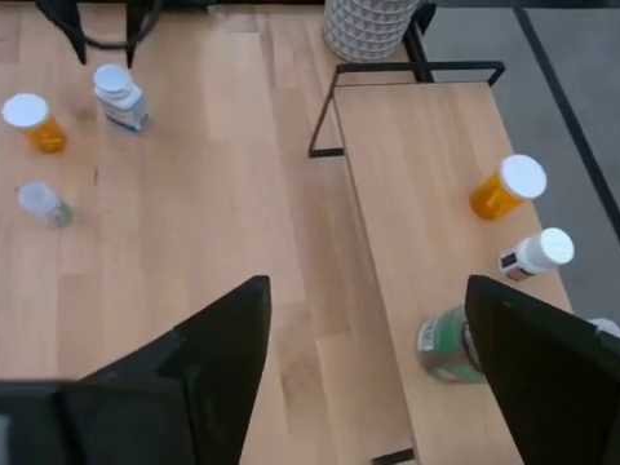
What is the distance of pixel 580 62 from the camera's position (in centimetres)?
218.4

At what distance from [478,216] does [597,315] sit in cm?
162.0

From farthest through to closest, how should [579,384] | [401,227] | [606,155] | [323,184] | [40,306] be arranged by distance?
[606,155]
[323,184]
[40,306]
[401,227]
[579,384]

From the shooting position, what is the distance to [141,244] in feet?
1.690

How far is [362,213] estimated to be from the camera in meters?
0.418

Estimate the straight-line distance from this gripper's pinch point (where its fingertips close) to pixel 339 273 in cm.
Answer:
44.0

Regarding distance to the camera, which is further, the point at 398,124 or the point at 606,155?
the point at 606,155

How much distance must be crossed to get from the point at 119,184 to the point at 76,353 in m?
0.207

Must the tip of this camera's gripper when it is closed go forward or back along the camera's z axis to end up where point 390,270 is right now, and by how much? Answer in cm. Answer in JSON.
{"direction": "forward", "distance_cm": 29.1}

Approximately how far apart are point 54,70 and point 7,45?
0.235 feet

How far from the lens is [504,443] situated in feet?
1.173

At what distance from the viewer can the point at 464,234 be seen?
42.8 centimetres

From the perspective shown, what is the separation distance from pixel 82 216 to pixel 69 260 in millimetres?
56

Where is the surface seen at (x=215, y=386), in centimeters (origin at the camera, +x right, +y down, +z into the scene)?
(-1.7, 2.8, 7.6)

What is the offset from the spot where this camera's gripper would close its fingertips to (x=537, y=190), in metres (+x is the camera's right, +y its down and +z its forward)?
(0.198, -0.058, 0.274)

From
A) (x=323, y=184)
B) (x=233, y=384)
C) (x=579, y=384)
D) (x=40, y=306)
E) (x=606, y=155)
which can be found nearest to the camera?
(x=579, y=384)

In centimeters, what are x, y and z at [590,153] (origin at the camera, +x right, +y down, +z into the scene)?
(135.7, -38.4, 196.1)

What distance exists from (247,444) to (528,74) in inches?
89.81

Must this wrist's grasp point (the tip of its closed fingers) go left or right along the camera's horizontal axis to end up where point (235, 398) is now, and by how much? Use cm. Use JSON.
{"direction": "left", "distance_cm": 3.1}

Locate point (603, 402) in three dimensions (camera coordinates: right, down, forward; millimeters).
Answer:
(43, 25, 60)

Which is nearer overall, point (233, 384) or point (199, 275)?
point (233, 384)

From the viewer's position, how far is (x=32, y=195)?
1.483ft

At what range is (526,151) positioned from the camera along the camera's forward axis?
1.920 m

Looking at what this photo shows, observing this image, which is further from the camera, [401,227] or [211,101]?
[211,101]

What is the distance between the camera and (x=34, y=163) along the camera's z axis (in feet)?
1.732

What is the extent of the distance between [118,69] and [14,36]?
21.3cm

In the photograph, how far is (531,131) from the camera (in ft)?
6.449
